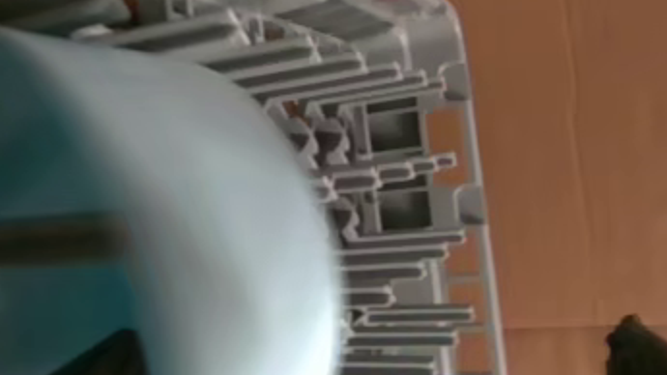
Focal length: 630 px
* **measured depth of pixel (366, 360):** 442 millimetres.
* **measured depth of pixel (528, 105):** 578 millimetres.
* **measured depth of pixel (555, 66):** 564 millimetres.
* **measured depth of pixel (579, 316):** 583 millimetres.
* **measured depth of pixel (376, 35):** 446 millimetres.
